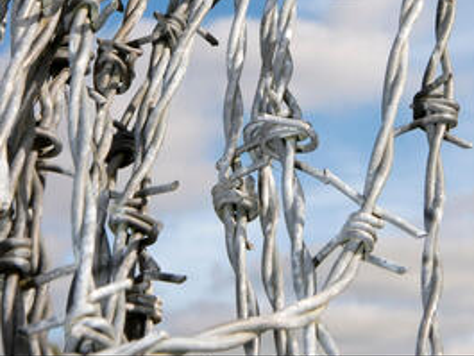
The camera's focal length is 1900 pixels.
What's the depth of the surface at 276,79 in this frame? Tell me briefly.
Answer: The surface at 276,79 is at a depth of 0.534 m.
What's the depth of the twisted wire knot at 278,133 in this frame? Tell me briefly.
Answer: The twisted wire knot at 278,133 is at a depth of 0.516 m.
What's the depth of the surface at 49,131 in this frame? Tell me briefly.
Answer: The surface at 49,131 is at a depth of 0.536 m.
